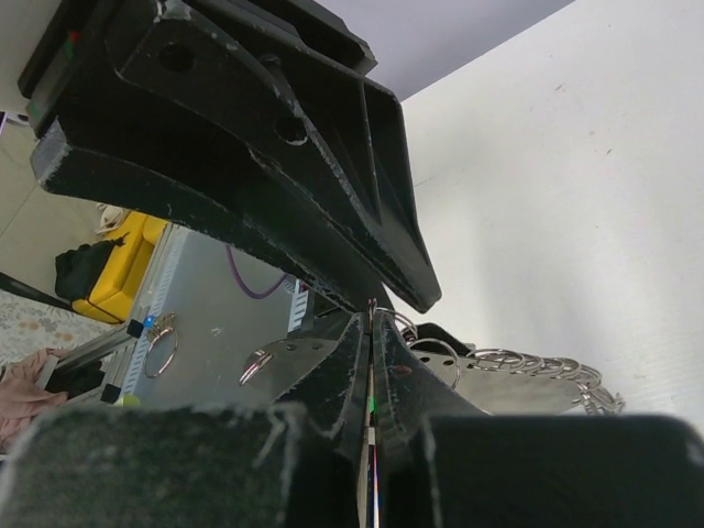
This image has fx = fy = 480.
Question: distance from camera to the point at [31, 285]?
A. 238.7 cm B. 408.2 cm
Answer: A. 238.7 cm

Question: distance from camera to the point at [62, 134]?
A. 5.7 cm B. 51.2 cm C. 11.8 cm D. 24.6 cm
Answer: C. 11.8 cm

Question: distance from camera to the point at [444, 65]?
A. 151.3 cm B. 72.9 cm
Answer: B. 72.9 cm

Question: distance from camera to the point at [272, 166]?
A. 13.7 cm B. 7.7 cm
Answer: A. 13.7 cm

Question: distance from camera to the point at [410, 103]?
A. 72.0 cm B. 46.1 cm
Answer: A. 72.0 cm

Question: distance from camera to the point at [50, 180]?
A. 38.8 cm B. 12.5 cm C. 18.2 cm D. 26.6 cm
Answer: B. 12.5 cm

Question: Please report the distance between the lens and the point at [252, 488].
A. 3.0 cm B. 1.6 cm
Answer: A. 3.0 cm

